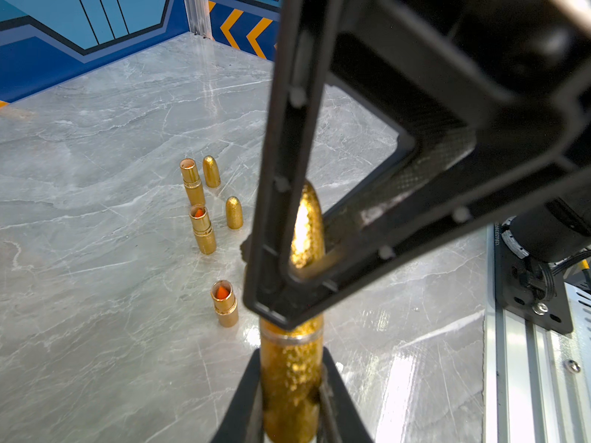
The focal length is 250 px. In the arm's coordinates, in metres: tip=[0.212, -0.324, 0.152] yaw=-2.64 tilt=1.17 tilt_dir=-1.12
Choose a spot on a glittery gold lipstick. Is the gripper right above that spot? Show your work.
Glittery gold lipstick: pixel (290, 382)
Spot straight below the gripper: (292, 359)
Error right in the image ≈ -0.004 m
Error up in the image ≈ -0.011 m
Image right, in the arm's axes = (cos(yaw), sin(yaw)) = (cos(-2.64), sin(-2.64)) = (-0.877, -0.481)
Image up, in the arm's axes = (-sin(yaw), cos(yaw)) = (0.481, -0.877)
Move = error right × image right + error up × image up = -0.004 × (-0.877, -0.481) + (-0.011) × (0.481, -0.877) = (-0.002, 0.012) m
Goal = tip + move = (0.212, -0.324) + (-0.002, 0.012) = (0.210, -0.312) m
Length of the move = √((-0.002)² + 0.012²) = 0.012 m
Lined up (within 0.02 m)? 0.012 < 0.02, so yes
